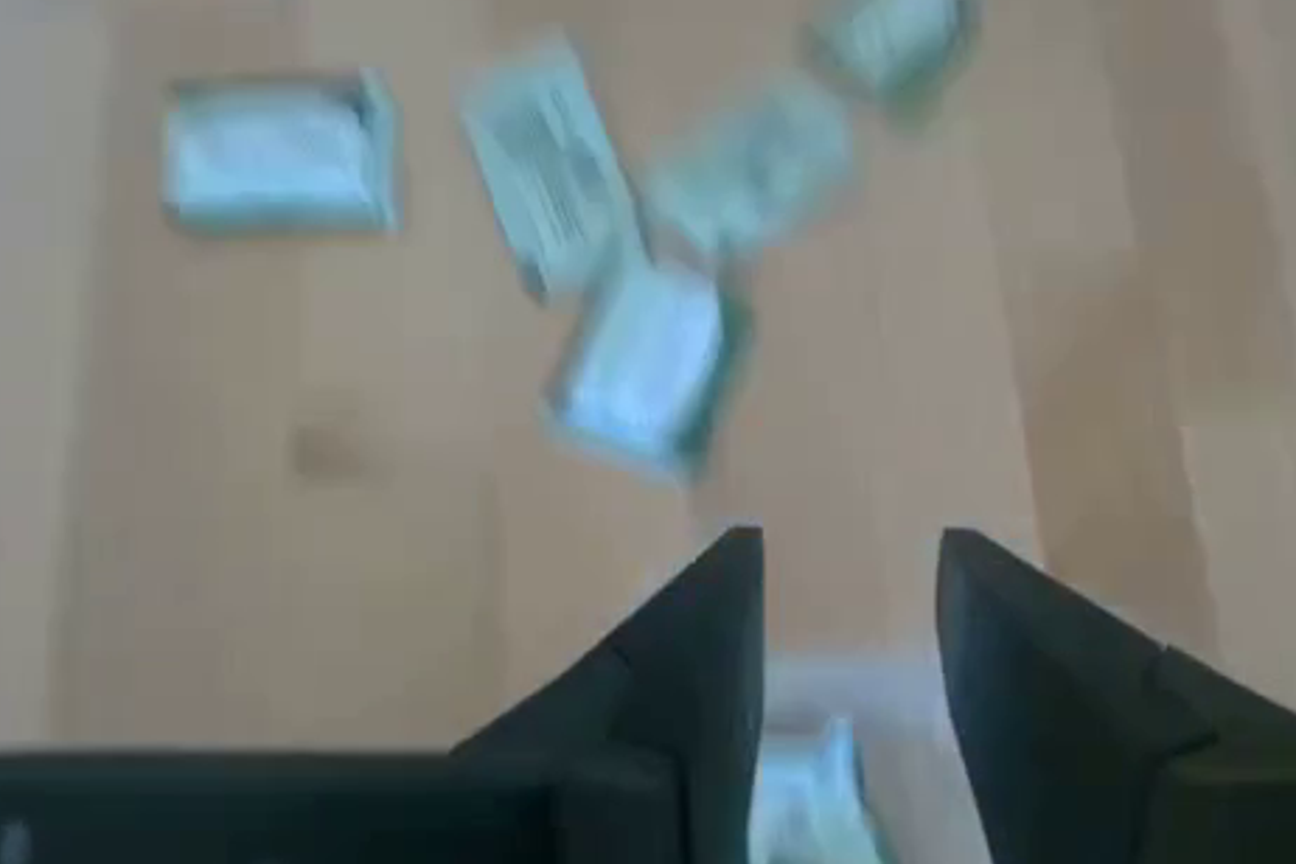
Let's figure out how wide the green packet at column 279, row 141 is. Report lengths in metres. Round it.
0.05

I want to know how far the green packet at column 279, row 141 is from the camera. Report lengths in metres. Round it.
0.23

